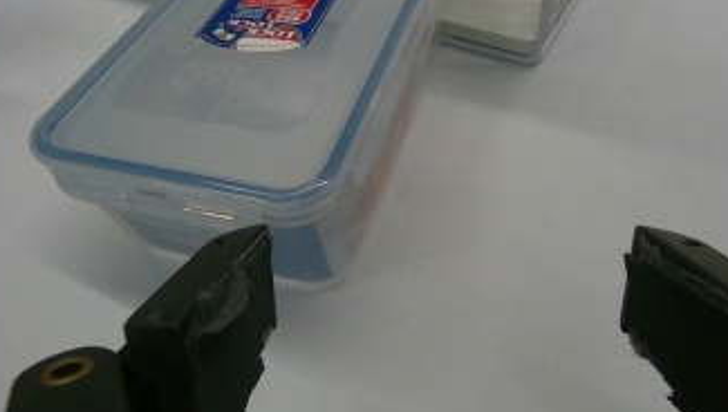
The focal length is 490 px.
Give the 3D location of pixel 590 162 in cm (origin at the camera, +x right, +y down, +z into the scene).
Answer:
(11.4, -2.2, 23.8)

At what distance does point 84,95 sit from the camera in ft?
0.661

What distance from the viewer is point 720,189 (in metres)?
0.218

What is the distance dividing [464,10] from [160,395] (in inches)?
11.58

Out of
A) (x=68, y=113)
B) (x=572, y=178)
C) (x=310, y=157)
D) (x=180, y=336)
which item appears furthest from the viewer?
(x=572, y=178)

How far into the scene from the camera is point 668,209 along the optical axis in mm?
215

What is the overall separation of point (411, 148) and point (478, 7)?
114mm

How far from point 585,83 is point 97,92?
0.243m

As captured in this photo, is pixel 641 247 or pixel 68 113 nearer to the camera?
pixel 641 247

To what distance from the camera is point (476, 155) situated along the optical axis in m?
0.251

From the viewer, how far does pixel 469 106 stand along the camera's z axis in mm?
274

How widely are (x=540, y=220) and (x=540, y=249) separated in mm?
16

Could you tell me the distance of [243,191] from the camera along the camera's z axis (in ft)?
0.527

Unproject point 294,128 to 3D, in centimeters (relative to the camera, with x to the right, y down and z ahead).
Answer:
(-2.4, -2.7, 17.4)

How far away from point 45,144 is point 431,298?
15.7 centimetres

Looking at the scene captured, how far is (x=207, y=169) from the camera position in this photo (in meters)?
0.168

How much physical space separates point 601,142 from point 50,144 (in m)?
0.244

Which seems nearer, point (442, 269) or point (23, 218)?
point (442, 269)

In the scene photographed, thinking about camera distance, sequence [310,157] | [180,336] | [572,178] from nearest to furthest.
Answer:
1. [180,336]
2. [310,157]
3. [572,178]

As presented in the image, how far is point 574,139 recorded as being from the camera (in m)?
0.248

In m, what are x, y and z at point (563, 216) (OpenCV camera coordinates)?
(0.093, 0.005, 0.221)

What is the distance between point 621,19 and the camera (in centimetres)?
30.3

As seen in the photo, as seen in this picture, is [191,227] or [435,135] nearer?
[191,227]
